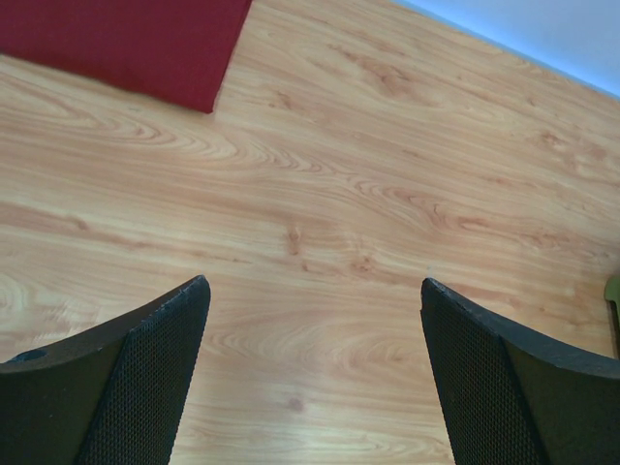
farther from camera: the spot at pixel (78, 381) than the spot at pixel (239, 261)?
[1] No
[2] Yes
1
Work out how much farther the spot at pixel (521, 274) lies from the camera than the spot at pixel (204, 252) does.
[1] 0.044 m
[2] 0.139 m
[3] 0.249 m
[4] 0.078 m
2
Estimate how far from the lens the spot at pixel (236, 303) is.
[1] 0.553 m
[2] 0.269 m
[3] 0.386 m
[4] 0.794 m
3
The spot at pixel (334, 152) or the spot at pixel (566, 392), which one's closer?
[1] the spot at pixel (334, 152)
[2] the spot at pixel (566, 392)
2
